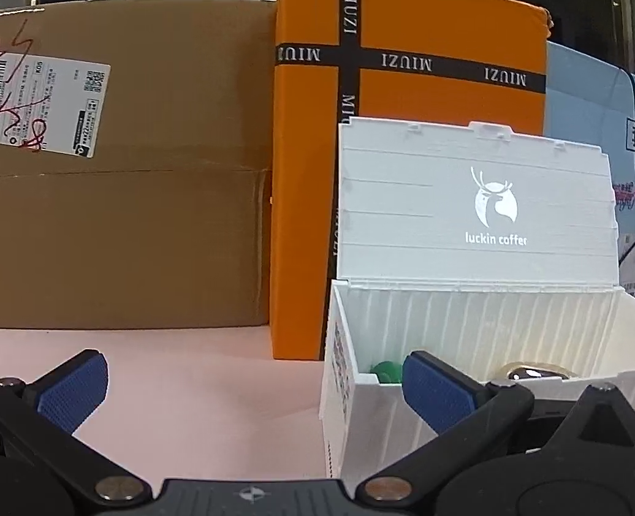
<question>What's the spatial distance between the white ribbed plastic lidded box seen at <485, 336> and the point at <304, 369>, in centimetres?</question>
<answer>13.9 centimetres</answer>
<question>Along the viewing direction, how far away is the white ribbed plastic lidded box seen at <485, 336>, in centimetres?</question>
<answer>27.4 centimetres</answer>
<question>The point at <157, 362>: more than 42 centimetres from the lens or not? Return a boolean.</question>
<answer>false</answer>
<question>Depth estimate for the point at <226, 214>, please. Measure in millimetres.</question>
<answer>360 millimetres</answer>
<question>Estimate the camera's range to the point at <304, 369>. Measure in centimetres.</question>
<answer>34.2 centimetres</answer>
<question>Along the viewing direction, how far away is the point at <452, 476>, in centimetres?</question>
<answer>6.9 centimetres</answer>
